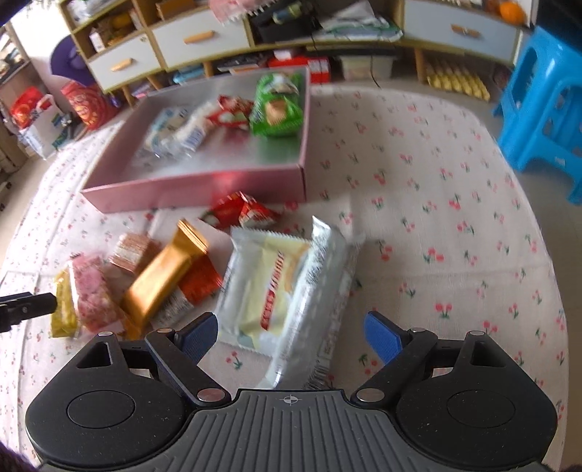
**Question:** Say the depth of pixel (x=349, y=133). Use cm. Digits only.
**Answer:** 27.5

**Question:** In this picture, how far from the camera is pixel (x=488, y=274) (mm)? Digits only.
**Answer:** 178

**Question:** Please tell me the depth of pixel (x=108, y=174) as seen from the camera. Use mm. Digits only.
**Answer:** 270

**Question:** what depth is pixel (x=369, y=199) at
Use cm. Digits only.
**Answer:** 22.9

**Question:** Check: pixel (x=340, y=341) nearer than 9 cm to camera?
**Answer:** No

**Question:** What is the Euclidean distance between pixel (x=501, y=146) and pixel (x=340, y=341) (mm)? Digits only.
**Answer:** 858

